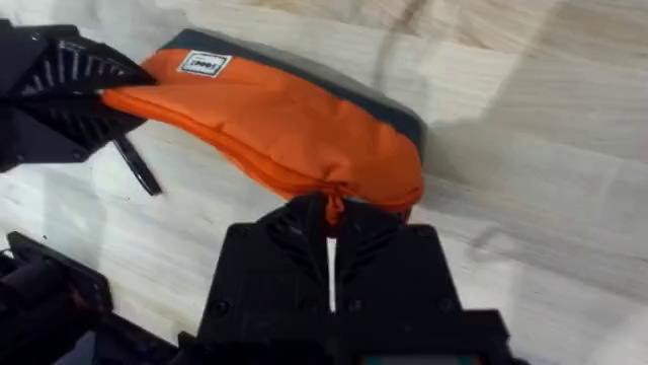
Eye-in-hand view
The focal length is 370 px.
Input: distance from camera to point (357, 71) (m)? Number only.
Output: 0.260
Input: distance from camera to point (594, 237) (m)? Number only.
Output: 0.241
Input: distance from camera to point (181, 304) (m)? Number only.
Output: 0.469
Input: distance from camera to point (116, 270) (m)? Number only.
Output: 0.499
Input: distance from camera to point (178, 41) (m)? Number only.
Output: 0.288
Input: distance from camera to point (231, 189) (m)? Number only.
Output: 0.355
